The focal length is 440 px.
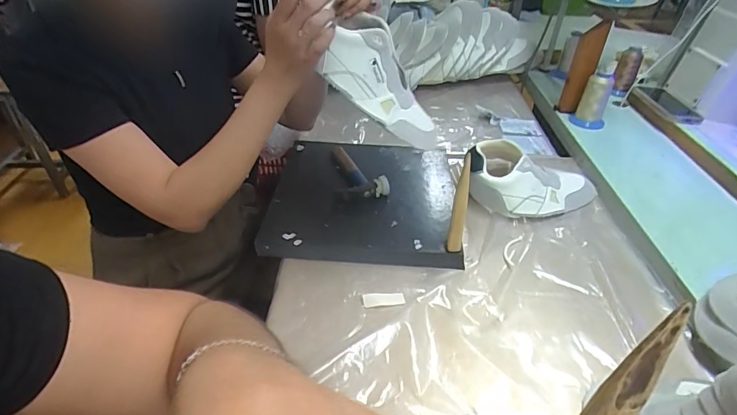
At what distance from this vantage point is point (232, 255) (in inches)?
30.81

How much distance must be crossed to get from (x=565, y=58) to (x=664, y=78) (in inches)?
9.55

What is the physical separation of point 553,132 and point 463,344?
67.5 cm

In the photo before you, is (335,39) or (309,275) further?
(309,275)

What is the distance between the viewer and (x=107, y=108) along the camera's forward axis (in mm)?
527

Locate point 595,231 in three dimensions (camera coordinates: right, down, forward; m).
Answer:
(0.359, 0.038, 0.691)

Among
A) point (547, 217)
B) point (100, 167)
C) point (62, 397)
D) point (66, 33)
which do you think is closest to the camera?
point (62, 397)

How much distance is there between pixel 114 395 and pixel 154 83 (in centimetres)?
45.5

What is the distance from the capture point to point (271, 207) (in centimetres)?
69.6

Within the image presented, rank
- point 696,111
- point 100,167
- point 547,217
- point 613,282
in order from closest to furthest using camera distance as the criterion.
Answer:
point 100,167
point 613,282
point 547,217
point 696,111

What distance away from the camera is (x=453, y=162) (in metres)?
0.85

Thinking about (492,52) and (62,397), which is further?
(492,52)

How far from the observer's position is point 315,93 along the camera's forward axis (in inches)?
23.49

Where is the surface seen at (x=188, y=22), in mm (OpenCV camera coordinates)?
(-221, -227, 537)

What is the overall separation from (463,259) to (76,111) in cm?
52.8

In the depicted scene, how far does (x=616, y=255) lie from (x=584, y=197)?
0.14 m

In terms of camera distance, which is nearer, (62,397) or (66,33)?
(62,397)

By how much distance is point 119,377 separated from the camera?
248mm

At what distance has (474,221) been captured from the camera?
2.339 feet

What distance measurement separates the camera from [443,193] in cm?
72.6

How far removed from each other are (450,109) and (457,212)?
0.51 metres

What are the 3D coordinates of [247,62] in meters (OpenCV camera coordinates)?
(-0.208, -0.248, 0.750)

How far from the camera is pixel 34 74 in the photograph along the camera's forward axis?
0.51 m
